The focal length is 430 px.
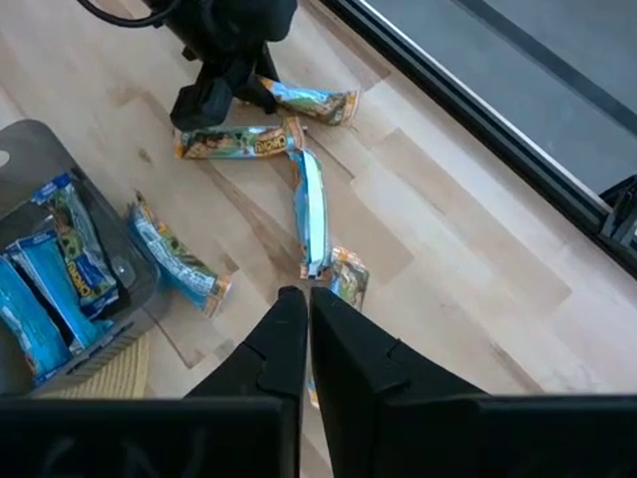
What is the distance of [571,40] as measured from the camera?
66.17 inches

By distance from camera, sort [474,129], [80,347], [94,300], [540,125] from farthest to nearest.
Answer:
[540,125]
[474,129]
[94,300]
[80,347]

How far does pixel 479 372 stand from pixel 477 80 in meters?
1.439

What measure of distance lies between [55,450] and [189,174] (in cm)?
40.9

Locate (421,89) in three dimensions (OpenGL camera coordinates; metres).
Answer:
(0.108, 0.160, -0.474)

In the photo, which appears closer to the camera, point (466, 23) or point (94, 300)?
point (94, 300)

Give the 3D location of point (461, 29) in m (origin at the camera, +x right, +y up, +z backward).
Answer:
(0.527, 0.782, -1.666)

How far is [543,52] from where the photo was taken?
1650 mm

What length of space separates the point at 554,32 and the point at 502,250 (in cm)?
164.8

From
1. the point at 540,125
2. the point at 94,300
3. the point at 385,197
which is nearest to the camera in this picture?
the point at 94,300

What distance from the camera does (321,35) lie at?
492mm

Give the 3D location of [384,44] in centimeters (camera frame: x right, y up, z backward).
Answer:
(7.0, 21.3, -48.0)

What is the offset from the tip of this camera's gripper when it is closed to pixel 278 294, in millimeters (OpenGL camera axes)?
(-36, -31, -272)

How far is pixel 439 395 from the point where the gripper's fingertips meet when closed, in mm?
52

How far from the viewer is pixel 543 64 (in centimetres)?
162.8

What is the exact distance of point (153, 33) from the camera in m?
0.476

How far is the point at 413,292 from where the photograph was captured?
0.397 m

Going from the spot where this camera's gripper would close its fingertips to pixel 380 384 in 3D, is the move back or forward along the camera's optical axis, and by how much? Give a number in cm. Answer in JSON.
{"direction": "back", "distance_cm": 4.6}

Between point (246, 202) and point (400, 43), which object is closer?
point (246, 202)

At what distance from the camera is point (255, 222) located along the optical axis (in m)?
0.407

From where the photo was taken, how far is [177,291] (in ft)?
1.229

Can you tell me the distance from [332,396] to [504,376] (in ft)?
1.115

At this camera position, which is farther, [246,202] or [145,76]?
[145,76]

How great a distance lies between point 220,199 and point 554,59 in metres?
1.664

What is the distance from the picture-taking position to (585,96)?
158.7cm

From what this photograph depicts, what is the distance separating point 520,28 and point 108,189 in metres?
1.763

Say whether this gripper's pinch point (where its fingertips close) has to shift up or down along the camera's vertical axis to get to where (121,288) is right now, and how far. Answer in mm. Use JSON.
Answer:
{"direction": "down", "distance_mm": 24}
